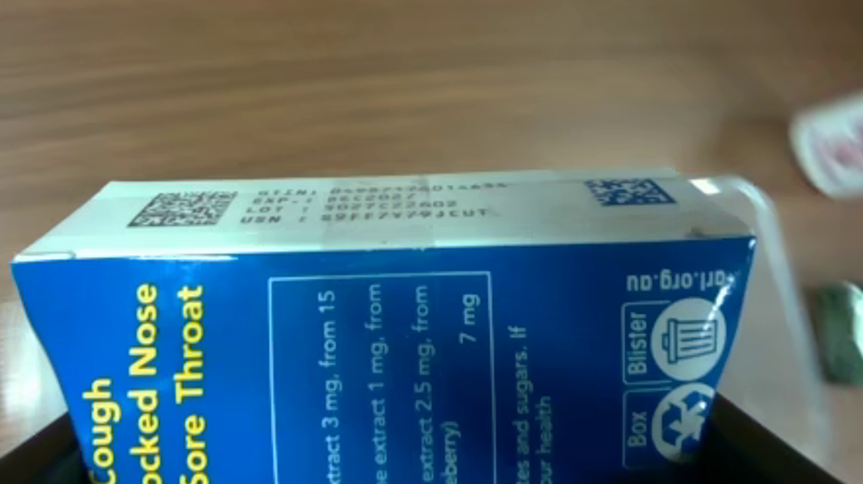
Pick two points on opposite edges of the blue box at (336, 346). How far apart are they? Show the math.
Physical size: about 7.5 cm
Endpoints: (47, 352), (730, 338)
Size in the image = sqrt((730 - 47)^2 + (352 - 338)^2) = 683 px
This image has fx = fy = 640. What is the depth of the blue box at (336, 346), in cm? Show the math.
Depth = focal length * physical size / size in the image = 640 * 7.5 / 683 = 7.0 cm
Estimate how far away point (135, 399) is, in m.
0.07
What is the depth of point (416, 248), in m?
0.07
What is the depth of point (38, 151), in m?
0.29
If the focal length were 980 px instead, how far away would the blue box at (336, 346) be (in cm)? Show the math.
Depth = focal length * physical size / size in the image = 980 * 7.5 / 683 = 10.8 cm
